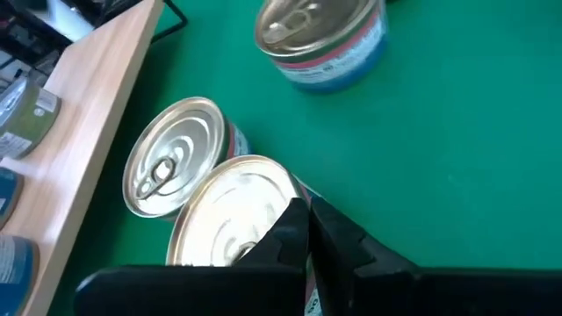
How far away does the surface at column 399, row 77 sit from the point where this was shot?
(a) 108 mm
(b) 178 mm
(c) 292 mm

b

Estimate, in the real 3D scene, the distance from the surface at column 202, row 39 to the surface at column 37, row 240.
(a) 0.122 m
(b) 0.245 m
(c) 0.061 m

b

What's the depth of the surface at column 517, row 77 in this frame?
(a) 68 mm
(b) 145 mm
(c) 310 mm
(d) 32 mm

b

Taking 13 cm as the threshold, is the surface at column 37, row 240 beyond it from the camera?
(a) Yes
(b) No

a

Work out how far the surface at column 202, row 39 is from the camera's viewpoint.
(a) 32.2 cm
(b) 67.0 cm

a

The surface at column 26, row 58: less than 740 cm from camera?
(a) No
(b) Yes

b

